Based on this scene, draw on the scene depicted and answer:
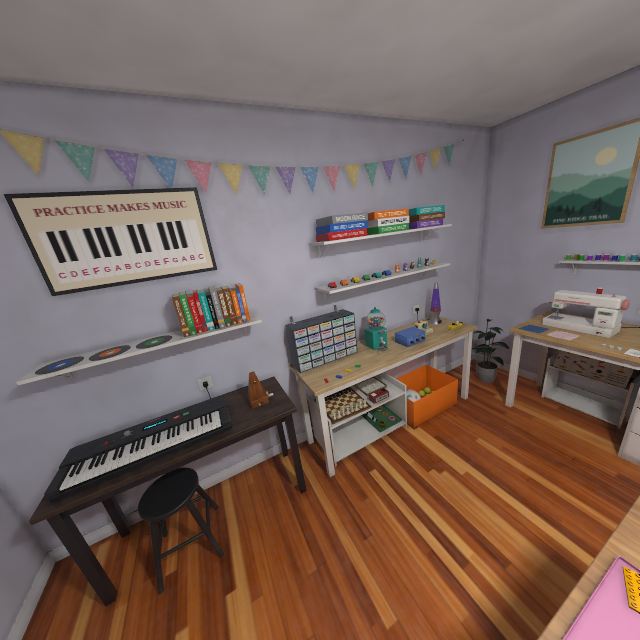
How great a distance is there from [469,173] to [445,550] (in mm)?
2890

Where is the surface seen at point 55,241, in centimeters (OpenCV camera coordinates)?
(-126.2, -37.4, 118.9)

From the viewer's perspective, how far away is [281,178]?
5.220ft

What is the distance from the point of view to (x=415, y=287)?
2.363 metres

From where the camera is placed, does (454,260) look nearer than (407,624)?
No

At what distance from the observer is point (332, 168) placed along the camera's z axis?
1.729 meters

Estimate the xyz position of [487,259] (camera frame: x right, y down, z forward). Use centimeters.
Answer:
(178.3, -64.4, 265.5)

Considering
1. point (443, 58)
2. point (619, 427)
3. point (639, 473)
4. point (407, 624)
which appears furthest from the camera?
point (619, 427)

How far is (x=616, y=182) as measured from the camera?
1.750 metres

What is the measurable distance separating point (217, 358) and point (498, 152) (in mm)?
3053

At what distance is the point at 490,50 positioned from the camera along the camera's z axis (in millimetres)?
1240

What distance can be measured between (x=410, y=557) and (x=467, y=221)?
2706 mm

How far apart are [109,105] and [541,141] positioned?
298.5 cm

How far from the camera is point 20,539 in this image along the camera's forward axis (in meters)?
1.348

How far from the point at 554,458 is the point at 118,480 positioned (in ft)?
8.664

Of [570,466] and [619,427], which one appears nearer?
[570,466]

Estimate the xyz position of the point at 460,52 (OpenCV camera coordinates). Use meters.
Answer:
(0.691, -1.315, 1.226)

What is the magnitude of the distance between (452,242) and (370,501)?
7.628 feet

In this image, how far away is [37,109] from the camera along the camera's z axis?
1.085 metres

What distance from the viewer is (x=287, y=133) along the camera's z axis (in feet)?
5.107

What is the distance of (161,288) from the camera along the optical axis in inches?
56.76

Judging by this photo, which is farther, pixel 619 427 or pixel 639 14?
pixel 619 427

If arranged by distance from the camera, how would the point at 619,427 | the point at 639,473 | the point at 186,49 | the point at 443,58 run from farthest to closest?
the point at 619,427
the point at 639,473
the point at 443,58
the point at 186,49
